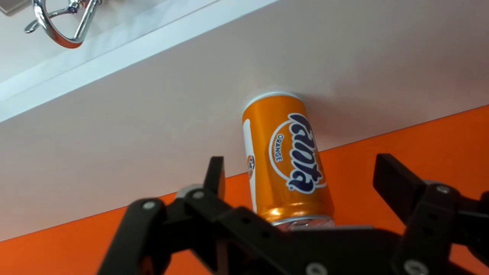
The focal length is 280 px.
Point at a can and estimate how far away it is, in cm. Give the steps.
Pixel: (282, 152)
Edges: (248, 166), (319, 157)
Span in the image = √((319 - 248)² + (166 - 157)²) = 72 px
True span ≈ 5.1 cm
Depth = focal length · true span / span in the image = 280 · 5.1 / 72 = 19.8 cm
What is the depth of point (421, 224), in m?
0.08
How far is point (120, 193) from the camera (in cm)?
34.6
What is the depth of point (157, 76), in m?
0.20
